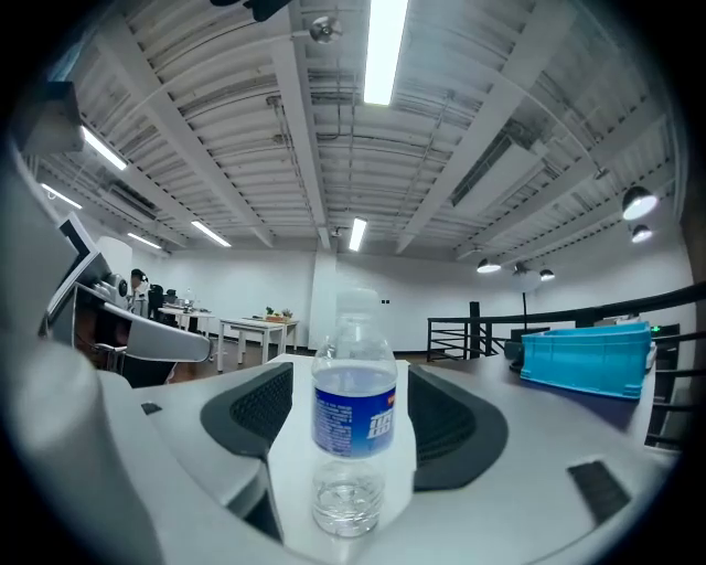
- the surface at x=458, y=268 depth estimate: 4.09 metres
- the surface at x=313, y=234 z-depth: 3.91 metres
- farther from camera (the surface at x=400, y=213 vs the surface at x=374, y=276): the surface at x=374, y=276
